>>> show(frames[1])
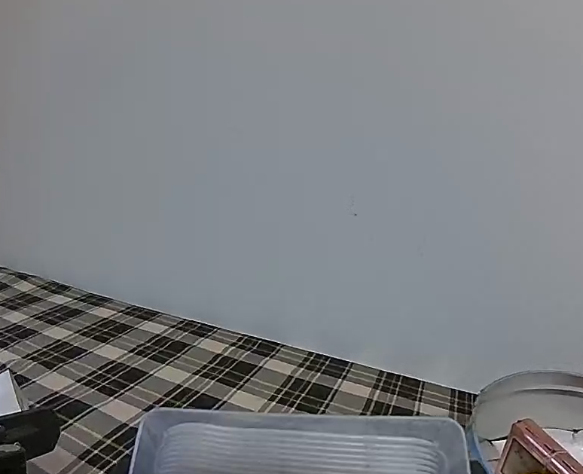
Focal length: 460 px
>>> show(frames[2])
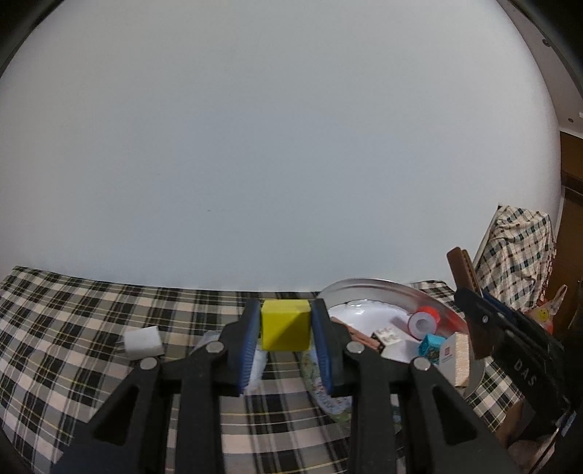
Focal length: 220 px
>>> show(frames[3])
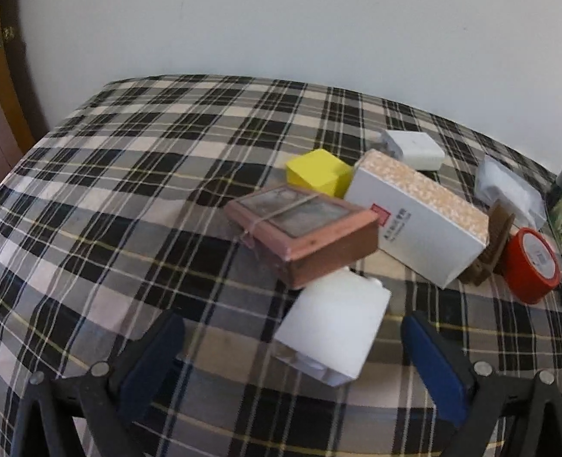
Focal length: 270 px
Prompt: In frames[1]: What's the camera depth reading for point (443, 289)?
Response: Roughly 40.2 cm.

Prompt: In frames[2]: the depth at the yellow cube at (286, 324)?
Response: Maybe 11.2 cm.

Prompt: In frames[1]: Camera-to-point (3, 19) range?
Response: 55.5 cm.

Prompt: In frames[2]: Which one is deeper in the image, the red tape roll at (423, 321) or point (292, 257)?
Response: My answer is point (292, 257).

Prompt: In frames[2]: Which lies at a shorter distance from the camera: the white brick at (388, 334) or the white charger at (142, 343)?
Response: It looks like the white charger is nearer.

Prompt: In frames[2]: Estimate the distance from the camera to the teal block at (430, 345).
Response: Maybe 25.1 cm.

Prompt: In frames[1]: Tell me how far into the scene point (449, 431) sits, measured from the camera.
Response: That's 9.8 cm.

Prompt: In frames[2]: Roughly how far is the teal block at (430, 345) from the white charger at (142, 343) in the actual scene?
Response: I'd say 38.0 cm.

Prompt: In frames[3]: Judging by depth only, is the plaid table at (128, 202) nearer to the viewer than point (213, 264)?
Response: Nope.

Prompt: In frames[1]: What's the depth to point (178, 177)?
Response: Roughly 48.0 cm from the viewpoint.

